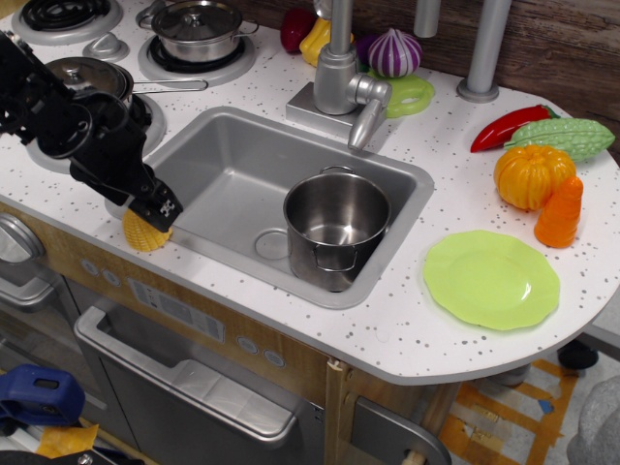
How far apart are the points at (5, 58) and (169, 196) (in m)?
0.153
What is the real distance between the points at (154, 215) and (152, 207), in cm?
0.7
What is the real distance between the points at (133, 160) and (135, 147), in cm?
1.0
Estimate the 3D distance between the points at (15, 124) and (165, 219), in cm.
12.8
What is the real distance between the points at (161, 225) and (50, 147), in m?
0.099
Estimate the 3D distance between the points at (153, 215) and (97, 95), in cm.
9.1
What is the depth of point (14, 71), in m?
0.314
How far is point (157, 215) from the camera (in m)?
0.428
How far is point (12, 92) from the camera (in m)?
0.327
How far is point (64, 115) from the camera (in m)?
0.363
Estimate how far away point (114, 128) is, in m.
0.397
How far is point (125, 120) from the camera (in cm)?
40.1
